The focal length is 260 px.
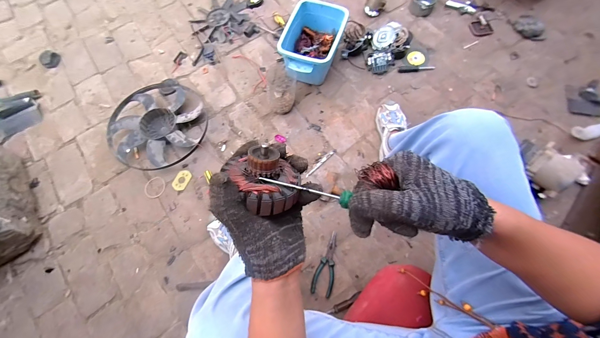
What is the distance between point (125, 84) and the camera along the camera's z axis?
40.82 inches

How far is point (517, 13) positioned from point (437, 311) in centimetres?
119.0

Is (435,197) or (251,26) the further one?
(251,26)

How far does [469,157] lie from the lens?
407 millimetres

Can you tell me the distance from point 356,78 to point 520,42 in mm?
670

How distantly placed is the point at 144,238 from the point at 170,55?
29.60 inches

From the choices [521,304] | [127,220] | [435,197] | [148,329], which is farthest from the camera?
[127,220]

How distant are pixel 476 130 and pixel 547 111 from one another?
0.786m

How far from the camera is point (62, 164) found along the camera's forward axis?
0.931 metres

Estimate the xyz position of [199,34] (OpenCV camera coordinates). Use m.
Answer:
(-0.437, -0.583, 1.114)

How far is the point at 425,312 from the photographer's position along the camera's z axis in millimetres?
554

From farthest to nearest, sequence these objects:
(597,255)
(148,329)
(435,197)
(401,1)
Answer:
(401,1) → (148,329) → (597,255) → (435,197)

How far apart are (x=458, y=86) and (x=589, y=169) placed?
471 mm

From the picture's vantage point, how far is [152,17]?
116.4 cm

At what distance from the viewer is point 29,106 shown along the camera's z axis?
102.9 centimetres

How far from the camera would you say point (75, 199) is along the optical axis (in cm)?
88.2

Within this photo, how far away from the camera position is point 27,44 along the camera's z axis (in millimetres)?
1137

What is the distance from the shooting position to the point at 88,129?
97.2 centimetres

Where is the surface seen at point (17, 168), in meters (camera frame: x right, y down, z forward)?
(-0.978, -0.002, 0.888)

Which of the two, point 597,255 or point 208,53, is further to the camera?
point 208,53

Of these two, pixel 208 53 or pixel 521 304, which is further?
pixel 208 53

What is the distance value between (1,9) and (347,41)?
1.596m

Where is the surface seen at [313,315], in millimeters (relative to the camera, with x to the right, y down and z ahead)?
(21, 239, 420)
